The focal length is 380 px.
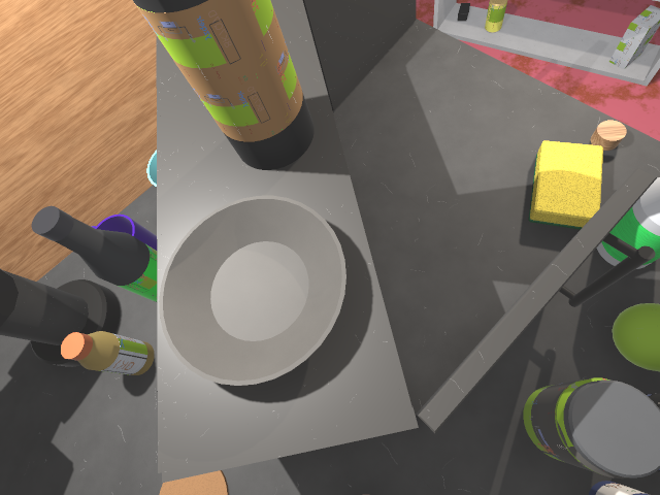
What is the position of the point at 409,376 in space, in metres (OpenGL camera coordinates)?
(0.097, -0.156, -0.461)

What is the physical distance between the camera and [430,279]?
1.647 ft

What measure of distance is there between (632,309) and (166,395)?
456 mm

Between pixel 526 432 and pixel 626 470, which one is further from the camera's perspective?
pixel 526 432

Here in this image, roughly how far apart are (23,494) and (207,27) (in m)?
0.626

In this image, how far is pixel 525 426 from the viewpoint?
411 mm

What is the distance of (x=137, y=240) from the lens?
456 millimetres

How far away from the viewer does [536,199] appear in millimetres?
484

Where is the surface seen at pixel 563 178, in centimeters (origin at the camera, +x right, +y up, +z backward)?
(29.8, 8.7, -48.7)

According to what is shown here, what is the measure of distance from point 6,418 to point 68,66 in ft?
1.951

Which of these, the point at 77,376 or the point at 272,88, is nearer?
the point at 272,88

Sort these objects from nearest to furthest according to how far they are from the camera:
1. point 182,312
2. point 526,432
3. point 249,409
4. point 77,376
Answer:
point 249,409
point 182,312
point 526,432
point 77,376

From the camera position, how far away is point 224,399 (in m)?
0.270

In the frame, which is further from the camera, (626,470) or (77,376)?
(77,376)

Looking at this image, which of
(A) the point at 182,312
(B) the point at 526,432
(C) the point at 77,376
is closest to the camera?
(A) the point at 182,312

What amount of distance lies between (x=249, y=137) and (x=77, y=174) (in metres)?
0.729

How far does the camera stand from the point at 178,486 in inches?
18.17

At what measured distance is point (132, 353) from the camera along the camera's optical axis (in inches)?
19.55

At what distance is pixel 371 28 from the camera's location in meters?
0.603

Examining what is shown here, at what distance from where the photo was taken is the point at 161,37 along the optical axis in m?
0.230

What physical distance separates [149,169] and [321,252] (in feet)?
1.281

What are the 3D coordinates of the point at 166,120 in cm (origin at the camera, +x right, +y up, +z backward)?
(-16.8, 13.1, -39.3)

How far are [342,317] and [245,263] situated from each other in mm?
90
